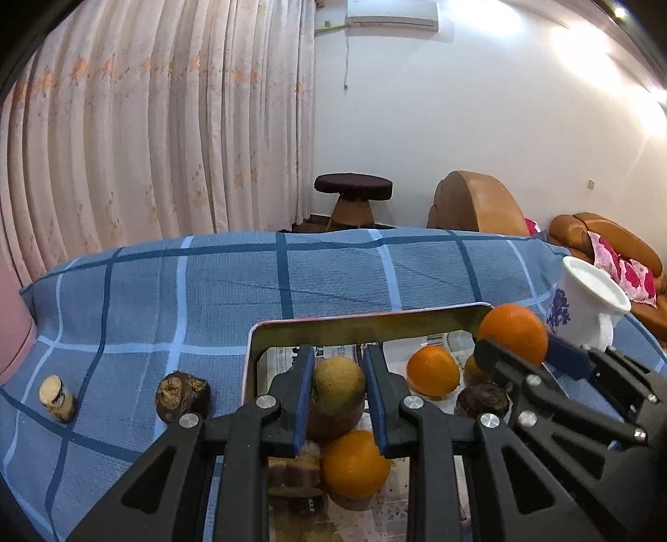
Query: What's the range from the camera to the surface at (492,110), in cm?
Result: 154.5cm
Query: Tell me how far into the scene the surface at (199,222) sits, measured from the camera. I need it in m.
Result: 1.164m
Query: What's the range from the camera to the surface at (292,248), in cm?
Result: 25.4cm
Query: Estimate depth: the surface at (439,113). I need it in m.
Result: 1.747m
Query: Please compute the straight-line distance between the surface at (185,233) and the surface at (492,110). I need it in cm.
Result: 255.3cm
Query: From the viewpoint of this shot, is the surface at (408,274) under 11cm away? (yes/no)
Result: No
